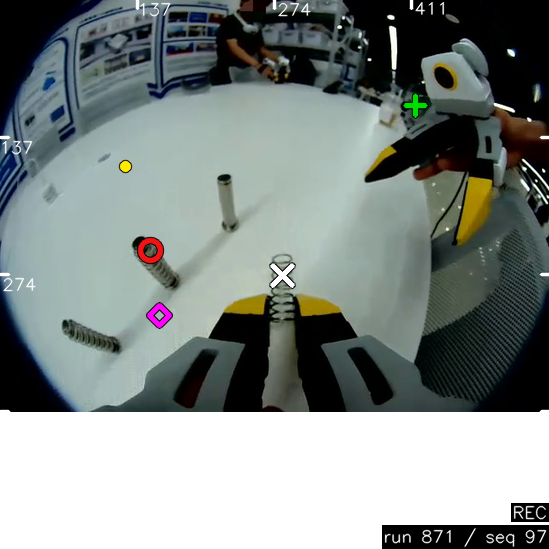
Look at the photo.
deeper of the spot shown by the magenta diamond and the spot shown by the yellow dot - The spot shown by the yellow dot
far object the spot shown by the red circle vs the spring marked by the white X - The spring marked by the white X
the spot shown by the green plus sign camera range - 372.5 cm
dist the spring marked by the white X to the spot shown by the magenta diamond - 10.9 cm
